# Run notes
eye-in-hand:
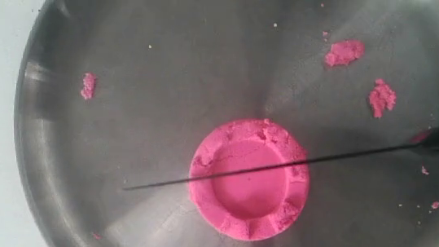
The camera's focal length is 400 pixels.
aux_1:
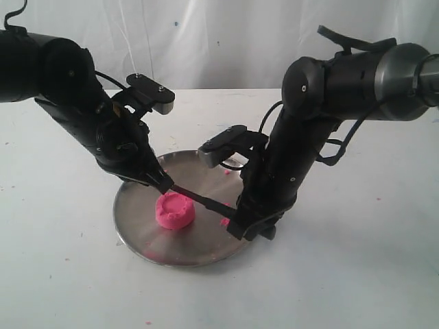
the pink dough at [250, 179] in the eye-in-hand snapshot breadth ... 6cm
